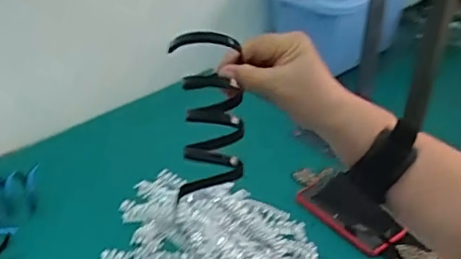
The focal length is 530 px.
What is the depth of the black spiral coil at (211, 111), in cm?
44.4
